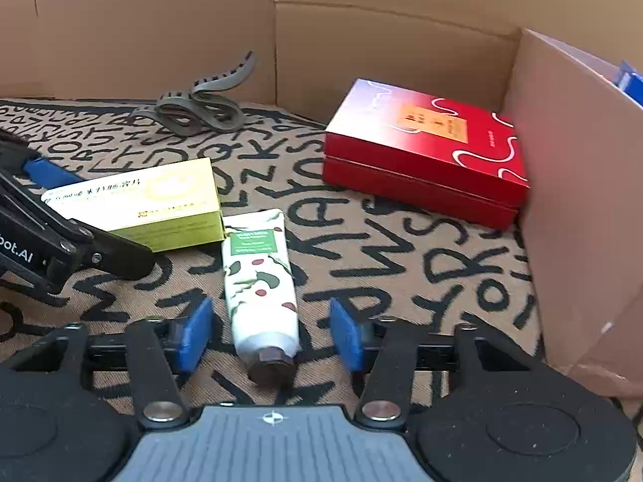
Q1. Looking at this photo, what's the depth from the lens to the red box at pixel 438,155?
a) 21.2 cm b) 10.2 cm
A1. a)

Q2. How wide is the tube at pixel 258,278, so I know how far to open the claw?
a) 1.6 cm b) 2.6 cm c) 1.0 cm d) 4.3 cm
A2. b)

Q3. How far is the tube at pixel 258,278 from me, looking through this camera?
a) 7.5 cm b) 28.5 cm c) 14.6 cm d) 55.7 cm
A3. c)

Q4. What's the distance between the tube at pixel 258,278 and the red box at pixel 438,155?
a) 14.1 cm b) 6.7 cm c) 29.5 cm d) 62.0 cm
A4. a)

